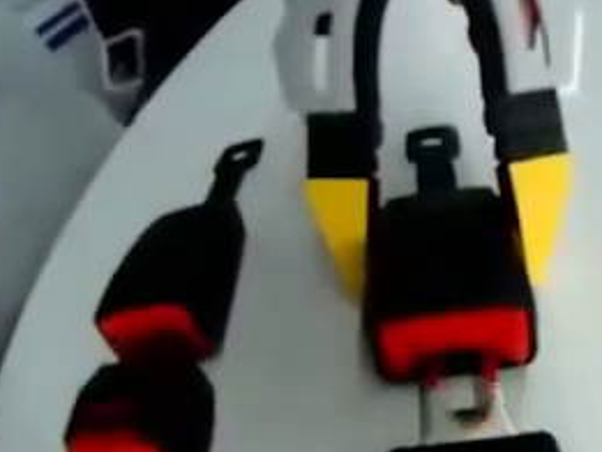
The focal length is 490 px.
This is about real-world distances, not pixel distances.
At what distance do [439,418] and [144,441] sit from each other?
9.3cm

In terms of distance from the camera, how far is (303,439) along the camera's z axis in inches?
5.83

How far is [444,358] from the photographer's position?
5.28 inches

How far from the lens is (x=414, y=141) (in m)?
0.24

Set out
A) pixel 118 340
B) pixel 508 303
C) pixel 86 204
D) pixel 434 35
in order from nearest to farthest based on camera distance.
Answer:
pixel 508 303
pixel 118 340
pixel 86 204
pixel 434 35

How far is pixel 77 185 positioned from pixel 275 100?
176mm

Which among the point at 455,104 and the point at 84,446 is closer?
the point at 84,446

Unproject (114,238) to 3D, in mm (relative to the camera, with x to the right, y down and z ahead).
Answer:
(-115, 3, 282)

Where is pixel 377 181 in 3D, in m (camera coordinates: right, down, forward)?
(0.026, -0.016, 0.171)

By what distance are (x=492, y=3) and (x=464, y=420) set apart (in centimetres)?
13.2

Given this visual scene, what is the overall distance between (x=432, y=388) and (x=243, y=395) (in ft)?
0.23

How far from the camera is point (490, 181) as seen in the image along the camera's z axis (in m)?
0.21

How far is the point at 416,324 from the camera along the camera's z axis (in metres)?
0.13

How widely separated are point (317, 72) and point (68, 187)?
0.29 m

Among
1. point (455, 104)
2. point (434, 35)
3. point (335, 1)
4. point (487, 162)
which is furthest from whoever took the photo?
point (434, 35)

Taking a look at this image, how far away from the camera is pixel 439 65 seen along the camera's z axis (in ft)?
1.08

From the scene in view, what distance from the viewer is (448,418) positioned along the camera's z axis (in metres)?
0.13

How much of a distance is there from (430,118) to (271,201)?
4.04 inches

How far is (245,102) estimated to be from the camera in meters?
0.36

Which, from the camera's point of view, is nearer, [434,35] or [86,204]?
[86,204]

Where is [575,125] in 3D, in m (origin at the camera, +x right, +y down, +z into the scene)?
(0.145, -0.061, 0.235)

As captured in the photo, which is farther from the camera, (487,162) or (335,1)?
(487,162)

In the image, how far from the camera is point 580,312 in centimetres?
14.8
